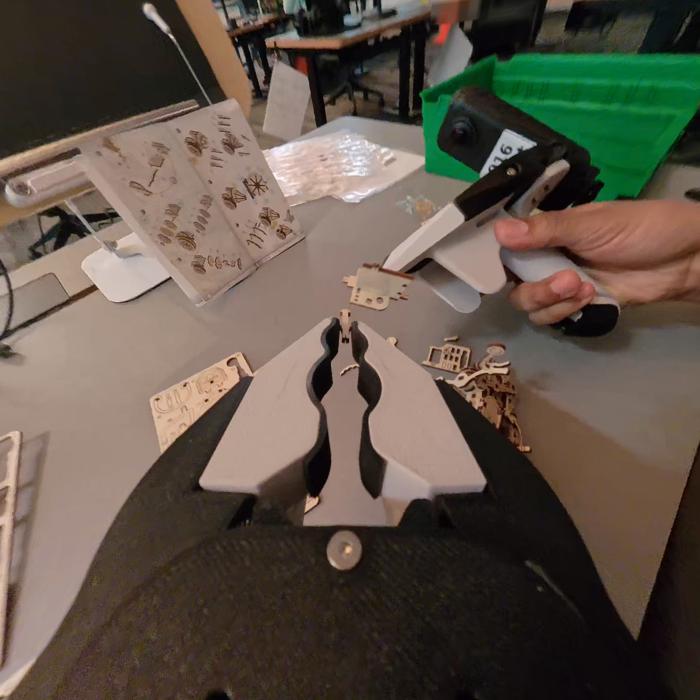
Q1. Of the point at column 98, row 456 and the point at column 10, row 598, which has the smaller depth? Tell me briefly.
A1. The closer one is the point at column 10, row 598.

Q2. Determine the distance from the point at column 599, row 389 to the point at column 98, row 456. Answer in m. Tell me briefly.
A2. Approximately 0.408 m.

Q3. i need the depth for the point at column 298, row 383
Answer in m. Tell me briefly.
A3. The depth is 0.093 m.

